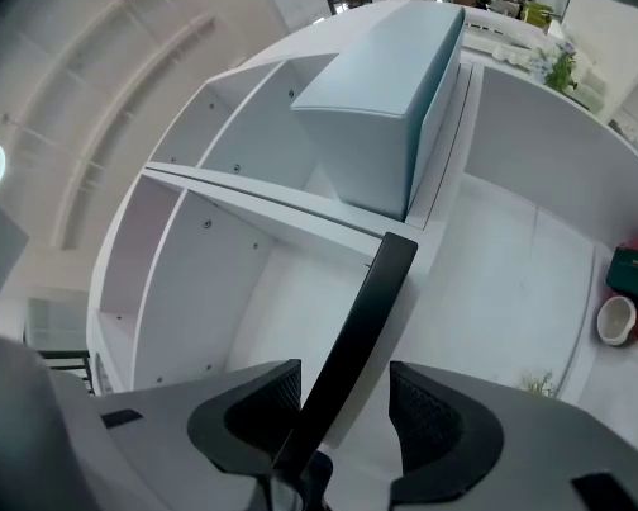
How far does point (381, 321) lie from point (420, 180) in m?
0.108

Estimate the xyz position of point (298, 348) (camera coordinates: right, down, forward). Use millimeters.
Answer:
(-49, 200, 391)

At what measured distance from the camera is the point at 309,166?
0.467 metres

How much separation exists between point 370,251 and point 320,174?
397 millimetres

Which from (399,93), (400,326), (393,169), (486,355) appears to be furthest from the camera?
(486,355)

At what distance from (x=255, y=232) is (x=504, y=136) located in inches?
19.78

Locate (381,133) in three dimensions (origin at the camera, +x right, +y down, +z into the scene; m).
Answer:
(0.026, -0.054, 0.073)

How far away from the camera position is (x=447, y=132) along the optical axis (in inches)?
5.13

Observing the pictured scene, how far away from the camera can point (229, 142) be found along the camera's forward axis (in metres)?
0.277

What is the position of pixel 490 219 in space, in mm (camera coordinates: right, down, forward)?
(346, -79, 298)

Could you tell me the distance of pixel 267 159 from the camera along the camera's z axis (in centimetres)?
35.5

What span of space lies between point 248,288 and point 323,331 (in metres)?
0.205

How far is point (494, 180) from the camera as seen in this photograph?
294mm

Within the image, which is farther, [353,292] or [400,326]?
[353,292]

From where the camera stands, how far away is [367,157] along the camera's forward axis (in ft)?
0.306

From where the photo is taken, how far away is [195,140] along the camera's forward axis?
0.462 m

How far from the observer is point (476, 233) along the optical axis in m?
0.305

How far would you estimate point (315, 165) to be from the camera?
1.594 feet

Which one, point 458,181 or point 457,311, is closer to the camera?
point 458,181

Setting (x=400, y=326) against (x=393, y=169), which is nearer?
(x=393, y=169)

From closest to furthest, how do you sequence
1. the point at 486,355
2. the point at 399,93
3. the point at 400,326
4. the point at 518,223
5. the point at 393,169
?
the point at 399,93 < the point at 393,169 < the point at 400,326 < the point at 486,355 < the point at 518,223

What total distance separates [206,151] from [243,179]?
0.124 metres

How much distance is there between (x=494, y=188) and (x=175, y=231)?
0.603 meters
